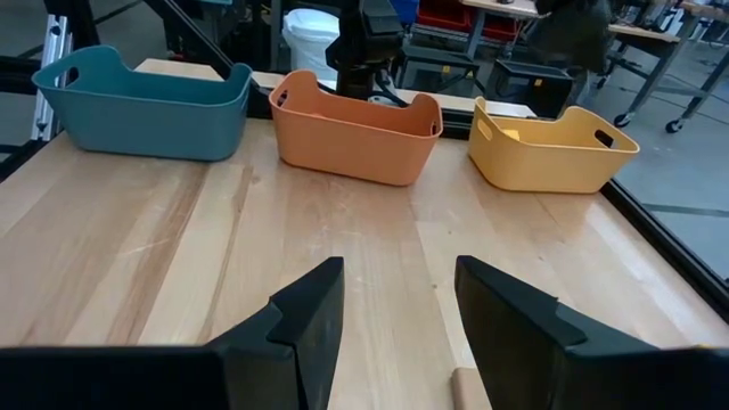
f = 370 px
<question>Range to pixel 31,85?</question>
<answer>48.3 centimetres</answer>
<question>So how far away from us is pixel 185,181 in this picture?</question>
<answer>40.4 centimetres</answer>
<question>Does pixel 262,24 or pixel 497,156 sit farther from the camera?</question>
<answer>pixel 262,24</answer>
<question>Along the optical axis, what's the offset from pixel 89,152 to pixel 458,29?</question>
<answer>331.8 centimetres</answer>
<question>Is the camera more than 400 centimetres away from pixel 25,35? Yes or no?</question>
<answer>no</answer>
